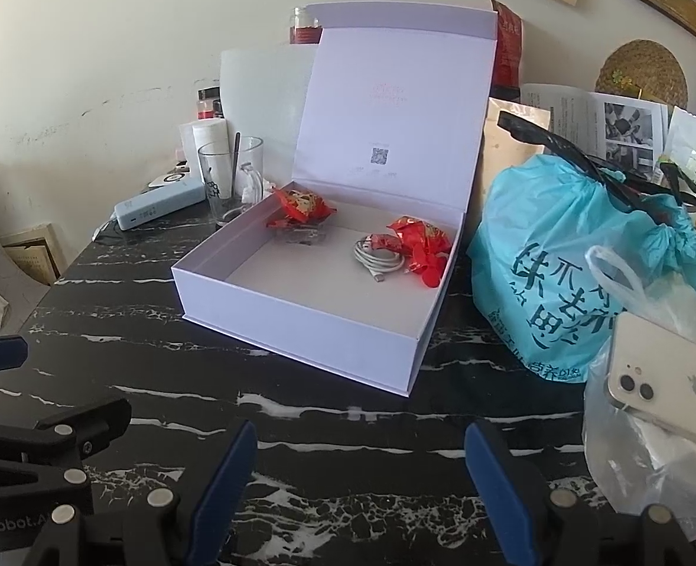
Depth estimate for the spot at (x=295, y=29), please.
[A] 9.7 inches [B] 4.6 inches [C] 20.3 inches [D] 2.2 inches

[C]

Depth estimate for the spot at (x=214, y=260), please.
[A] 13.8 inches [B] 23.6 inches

[A]

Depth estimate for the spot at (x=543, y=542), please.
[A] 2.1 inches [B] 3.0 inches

[A]

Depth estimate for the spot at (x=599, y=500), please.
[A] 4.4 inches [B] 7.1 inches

[B]

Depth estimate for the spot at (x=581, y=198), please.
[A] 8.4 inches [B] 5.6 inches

[A]

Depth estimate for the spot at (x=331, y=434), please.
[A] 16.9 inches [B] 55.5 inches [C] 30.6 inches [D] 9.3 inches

[D]

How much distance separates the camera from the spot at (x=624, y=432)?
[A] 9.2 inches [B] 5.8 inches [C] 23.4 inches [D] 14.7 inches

[B]

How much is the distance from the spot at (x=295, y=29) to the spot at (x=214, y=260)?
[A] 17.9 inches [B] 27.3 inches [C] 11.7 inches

[A]

